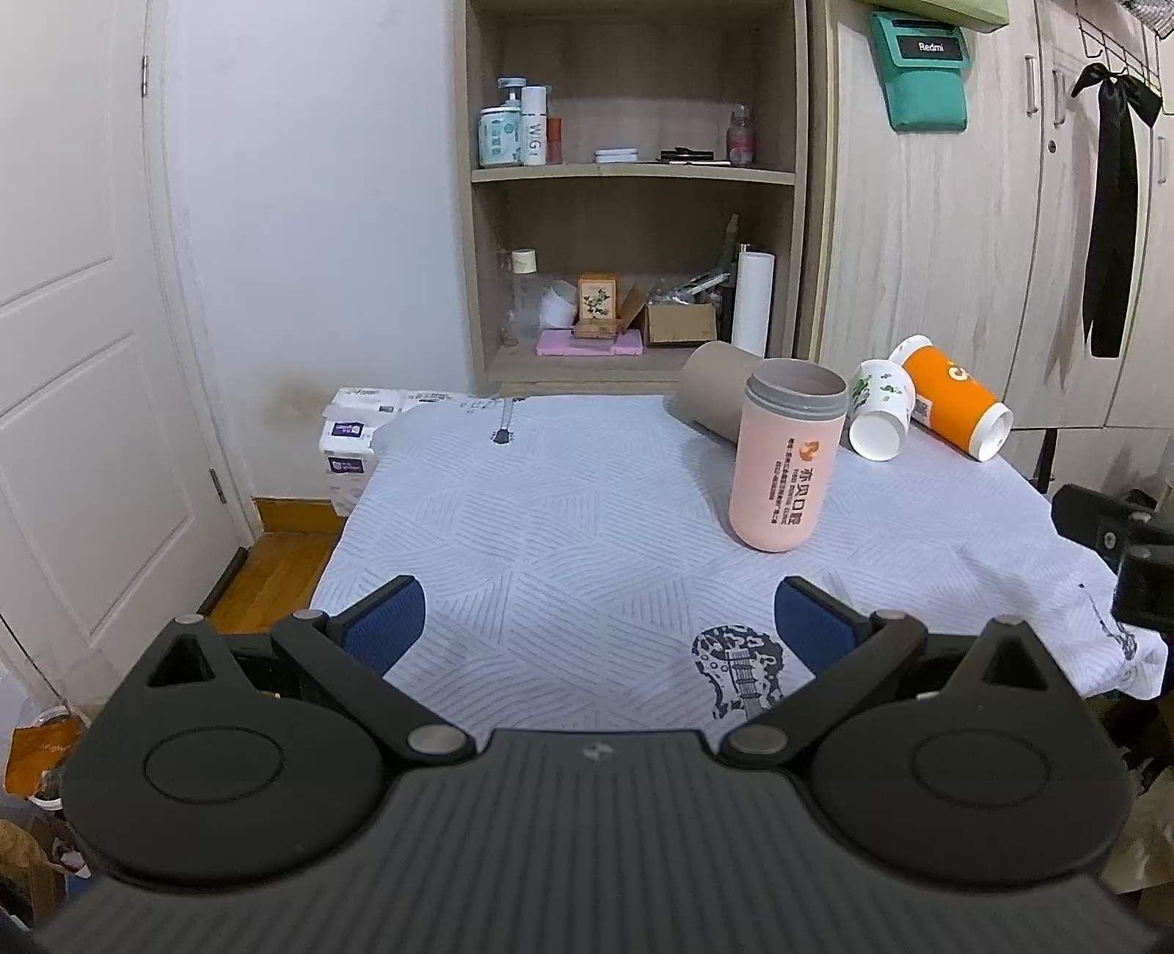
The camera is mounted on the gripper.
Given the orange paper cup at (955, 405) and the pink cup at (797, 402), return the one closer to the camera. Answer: the pink cup
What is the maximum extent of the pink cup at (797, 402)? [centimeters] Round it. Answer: 12 centimeters
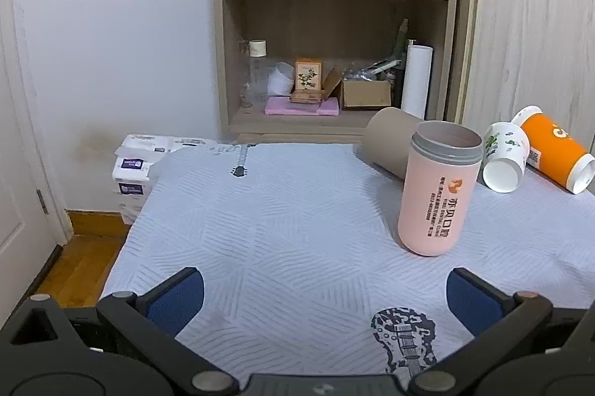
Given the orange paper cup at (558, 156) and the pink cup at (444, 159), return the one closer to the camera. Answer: the pink cup
